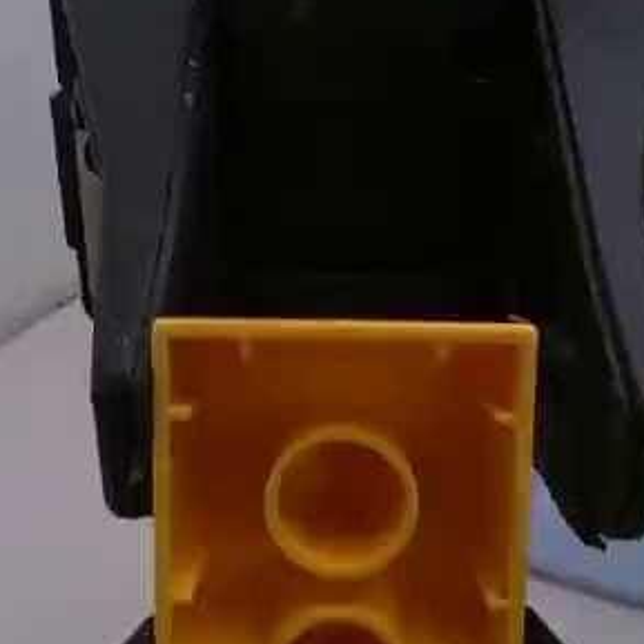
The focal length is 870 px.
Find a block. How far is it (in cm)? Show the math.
Pixel: (348, 589)
Edges: (157, 592), (524, 592)
Size in pixels = 524 - 157 = 367 px
Physical size ~ 3.1 cm
Depth = focal length * physical size / size in pixels = 870 * 3.1 / 367 = 7.3 cm
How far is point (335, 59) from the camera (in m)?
0.134
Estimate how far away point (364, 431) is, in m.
0.071
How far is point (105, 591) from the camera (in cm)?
49.0
